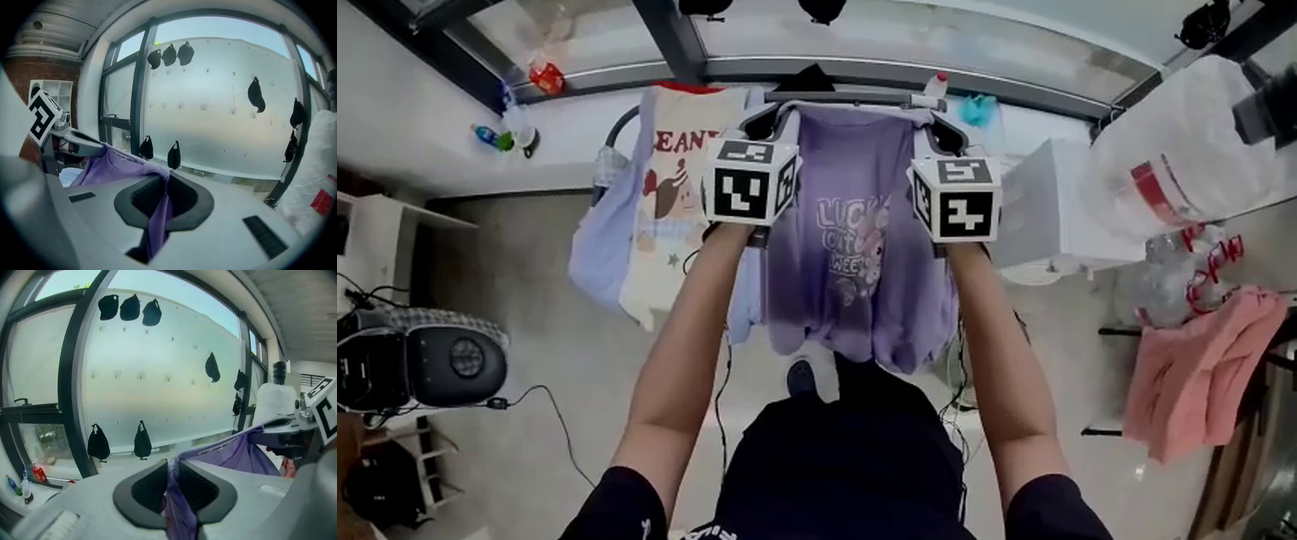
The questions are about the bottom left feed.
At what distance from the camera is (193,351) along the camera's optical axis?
0.714 meters

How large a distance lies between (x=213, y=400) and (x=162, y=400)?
0.525 meters

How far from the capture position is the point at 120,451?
0.611m

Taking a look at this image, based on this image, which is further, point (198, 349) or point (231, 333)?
point (231, 333)

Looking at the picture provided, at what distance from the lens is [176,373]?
2.256 ft

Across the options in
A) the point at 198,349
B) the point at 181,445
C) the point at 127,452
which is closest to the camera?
the point at 127,452

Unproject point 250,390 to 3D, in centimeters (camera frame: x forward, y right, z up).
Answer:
(110.4, 119.3, 22.9)

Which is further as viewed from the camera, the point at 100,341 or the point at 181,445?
the point at 181,445

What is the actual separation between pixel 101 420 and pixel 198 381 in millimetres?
779

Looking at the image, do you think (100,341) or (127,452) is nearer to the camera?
(100,341)

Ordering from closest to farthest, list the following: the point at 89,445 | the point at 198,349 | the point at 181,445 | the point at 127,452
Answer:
the point at 89,445, the point at 127,452, the point at 198,349, the point at 181,445

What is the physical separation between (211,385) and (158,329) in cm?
64.8

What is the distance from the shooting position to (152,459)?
74.5 cm

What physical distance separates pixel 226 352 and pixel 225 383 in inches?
13.98

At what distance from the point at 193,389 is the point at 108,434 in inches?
28.55

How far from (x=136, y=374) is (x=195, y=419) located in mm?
603

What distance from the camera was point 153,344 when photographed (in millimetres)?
595

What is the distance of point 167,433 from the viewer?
734 millimetres

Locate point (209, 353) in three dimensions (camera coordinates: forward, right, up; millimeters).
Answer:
(774, 370, 481)

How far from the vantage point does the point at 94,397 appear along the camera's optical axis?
0.508m

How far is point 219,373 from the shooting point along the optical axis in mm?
831

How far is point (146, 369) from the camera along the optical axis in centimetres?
60.6

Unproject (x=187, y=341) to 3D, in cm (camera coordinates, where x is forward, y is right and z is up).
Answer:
(68.0, 14.7, 51.4)
